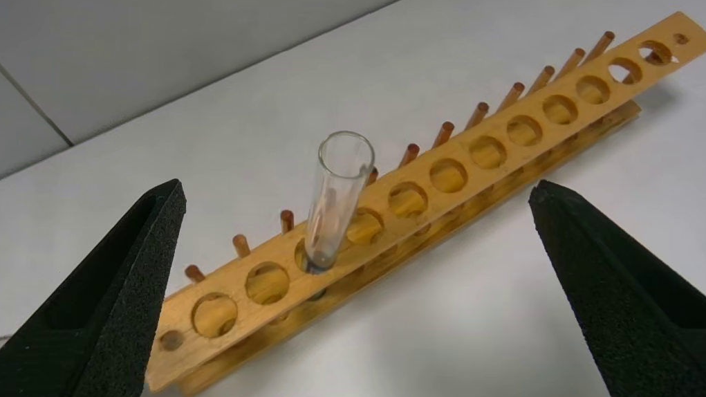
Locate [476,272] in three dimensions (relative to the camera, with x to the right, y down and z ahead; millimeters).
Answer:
(88, 54, 326)

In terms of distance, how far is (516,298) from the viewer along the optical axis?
0.321 meters

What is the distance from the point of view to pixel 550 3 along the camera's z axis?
1.488 ft

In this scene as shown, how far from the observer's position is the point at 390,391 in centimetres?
28.6

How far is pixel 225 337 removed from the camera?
209mm

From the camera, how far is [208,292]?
216 mm

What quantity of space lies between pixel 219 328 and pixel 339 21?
31.0 cm

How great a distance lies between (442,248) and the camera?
33.3 cm

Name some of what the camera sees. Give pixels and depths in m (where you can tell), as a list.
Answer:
- blue tube (336,201)
- rack (505,142): 0.270 m

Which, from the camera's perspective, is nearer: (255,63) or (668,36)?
(668,36)

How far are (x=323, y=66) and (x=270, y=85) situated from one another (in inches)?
2.00

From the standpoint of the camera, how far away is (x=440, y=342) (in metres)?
0.303

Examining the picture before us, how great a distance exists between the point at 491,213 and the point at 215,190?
0.212 metres

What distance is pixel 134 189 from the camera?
0.331 meters

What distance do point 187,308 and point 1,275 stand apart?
186 millimetres

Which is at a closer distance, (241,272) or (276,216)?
(241,272)

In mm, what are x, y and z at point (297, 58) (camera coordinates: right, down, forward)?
(-50, -125, 397)

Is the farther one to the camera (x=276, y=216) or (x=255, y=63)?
(x=255, y=63)
